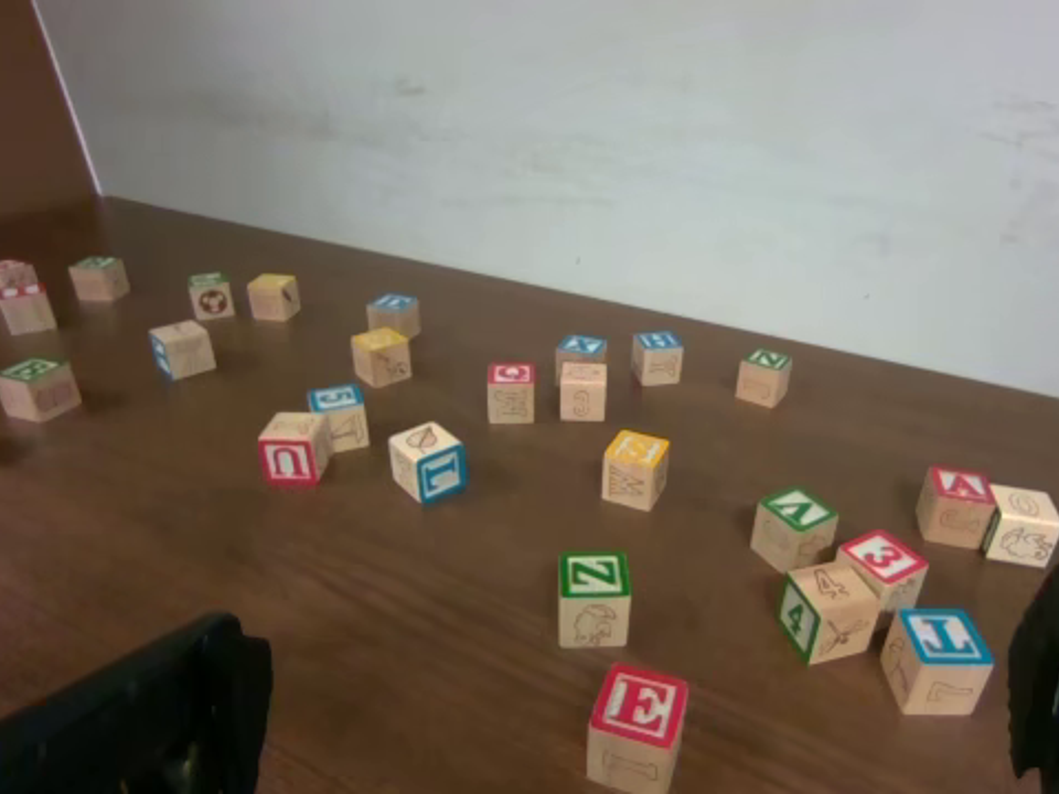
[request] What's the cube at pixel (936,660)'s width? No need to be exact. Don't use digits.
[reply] four centimetres
